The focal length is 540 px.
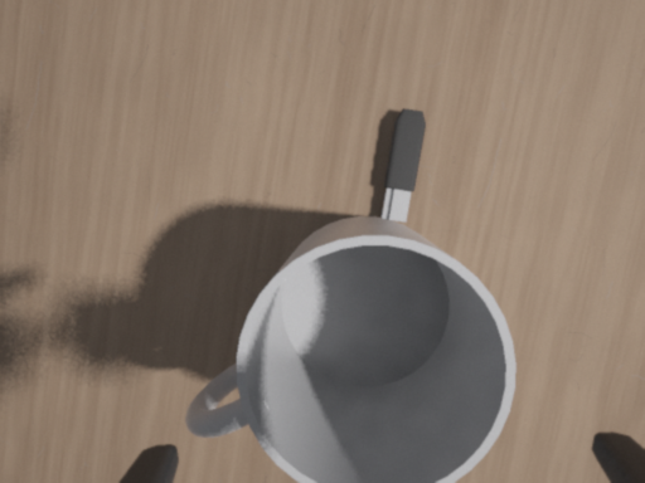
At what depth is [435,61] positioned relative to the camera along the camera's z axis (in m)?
0.263

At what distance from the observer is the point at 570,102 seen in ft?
0.860

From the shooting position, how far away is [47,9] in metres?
0.269

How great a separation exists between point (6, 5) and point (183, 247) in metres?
0.148

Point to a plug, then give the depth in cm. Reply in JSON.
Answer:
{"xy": [403, 164], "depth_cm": 25.6}

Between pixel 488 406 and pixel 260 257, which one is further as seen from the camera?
pixel 260 257

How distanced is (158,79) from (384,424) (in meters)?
0.196

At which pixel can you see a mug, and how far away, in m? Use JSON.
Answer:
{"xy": [368, 362], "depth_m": 0.276}

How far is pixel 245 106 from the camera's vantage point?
0.269 meters

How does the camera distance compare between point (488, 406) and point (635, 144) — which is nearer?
point (488, 406)

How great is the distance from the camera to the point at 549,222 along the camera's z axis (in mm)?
268

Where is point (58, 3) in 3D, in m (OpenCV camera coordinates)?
(-0.131, -0.118, 0.268)

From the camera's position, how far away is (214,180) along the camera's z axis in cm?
27.4

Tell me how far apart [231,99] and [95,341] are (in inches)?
5.71

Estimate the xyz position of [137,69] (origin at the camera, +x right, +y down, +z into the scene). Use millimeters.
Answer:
(-92, -86, 270)

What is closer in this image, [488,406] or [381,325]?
[488,406]

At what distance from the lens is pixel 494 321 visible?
17.5cm

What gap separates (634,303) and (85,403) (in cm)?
28.9

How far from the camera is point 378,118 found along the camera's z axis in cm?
26.7
